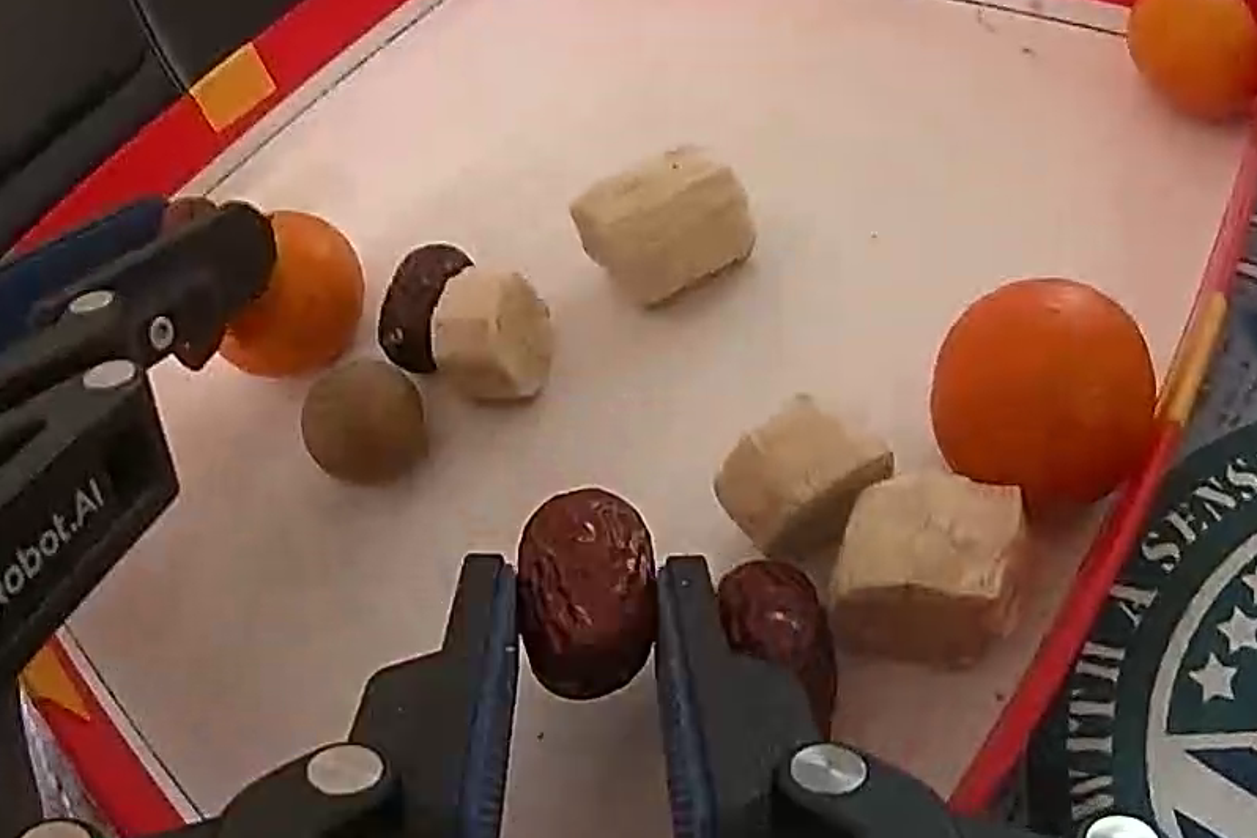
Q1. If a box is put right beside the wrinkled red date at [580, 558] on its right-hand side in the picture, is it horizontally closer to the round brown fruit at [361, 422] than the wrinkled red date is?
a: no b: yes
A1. a: no

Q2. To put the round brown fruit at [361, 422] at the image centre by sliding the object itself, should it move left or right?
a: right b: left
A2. a: right

